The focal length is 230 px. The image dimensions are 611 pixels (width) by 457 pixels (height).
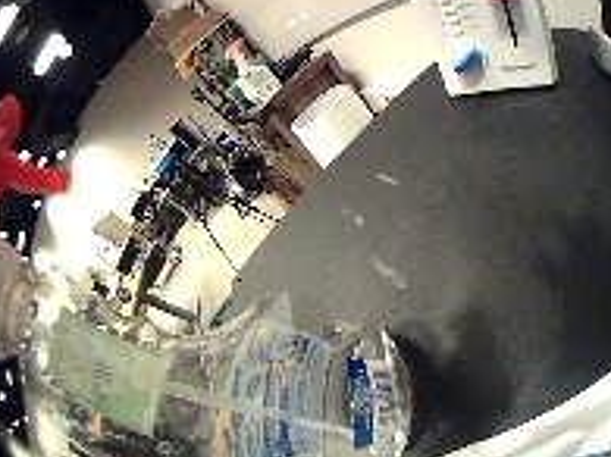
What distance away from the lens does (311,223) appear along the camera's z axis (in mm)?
341

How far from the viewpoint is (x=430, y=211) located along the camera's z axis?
0.21 m

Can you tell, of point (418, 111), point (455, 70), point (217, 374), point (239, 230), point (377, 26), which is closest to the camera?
point (217, 374)

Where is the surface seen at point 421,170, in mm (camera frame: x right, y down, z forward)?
(134, -70, 249)

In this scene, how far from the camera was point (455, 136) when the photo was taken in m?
0.24

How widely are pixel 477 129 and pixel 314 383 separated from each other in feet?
1.00

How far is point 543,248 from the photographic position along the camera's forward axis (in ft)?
0.38

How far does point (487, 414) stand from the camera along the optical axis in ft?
0.31

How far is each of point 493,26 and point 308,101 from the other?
2.932ft

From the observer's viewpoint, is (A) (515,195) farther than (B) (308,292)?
No

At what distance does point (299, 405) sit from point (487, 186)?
231mm

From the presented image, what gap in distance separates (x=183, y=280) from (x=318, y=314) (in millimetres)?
3359

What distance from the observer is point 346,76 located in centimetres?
92.9

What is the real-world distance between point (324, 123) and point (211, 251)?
245.9 centimetres

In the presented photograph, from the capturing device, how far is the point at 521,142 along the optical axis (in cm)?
16.9

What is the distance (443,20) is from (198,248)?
3.48 meters

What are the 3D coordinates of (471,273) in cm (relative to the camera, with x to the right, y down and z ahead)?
(12.8, 3.7, 15.2)

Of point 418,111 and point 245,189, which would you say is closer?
point 418,111

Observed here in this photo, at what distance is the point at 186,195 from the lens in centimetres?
332.8

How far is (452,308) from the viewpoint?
0.15m

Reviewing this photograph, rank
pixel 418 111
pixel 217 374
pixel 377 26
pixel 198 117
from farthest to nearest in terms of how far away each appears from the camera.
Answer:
1. pixel 198 117
2. pixel 377 26
3. pixel 418 111
4. pixel 217 374

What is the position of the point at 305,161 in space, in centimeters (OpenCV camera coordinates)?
(-0.8, -31.7, 110.7)

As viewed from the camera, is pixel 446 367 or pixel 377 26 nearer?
pixel 446 367
